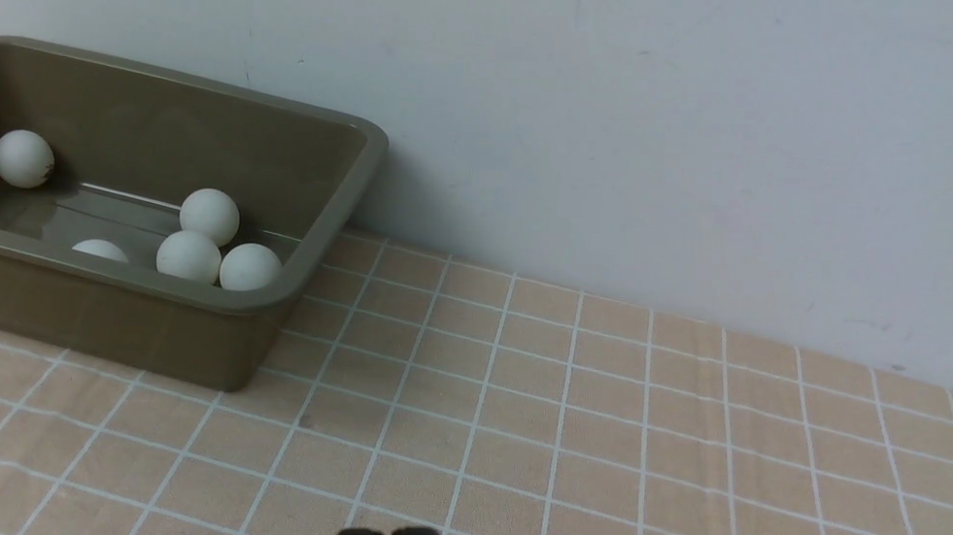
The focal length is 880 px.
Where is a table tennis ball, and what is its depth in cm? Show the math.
Location: (189, 258)
Endpoints: (159, 247), (220, 262)
Apparent size = √((220 − 159)² + (262 − 247)²) = 63 px
True size ≈ 3.9 cm
Depth = focal length × true size ÷ apparent size = 880 × 3.9 ÷ 63 = 54.5 cm
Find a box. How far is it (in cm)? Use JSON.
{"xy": [155, 132], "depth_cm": 61.9}
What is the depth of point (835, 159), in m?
0.52
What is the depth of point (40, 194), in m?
0.64
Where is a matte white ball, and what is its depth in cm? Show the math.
Location: (21, 151)
Endpoints: (23, 130), (23, 187)
Apparent size = 187 − 130 = 57 px
True size ≈ 4.0 cm
Depth = focal length × true size ÷ apparent size = 880 × 4.0 ÷ 57 = 61.8 cm
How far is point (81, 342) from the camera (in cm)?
50.4
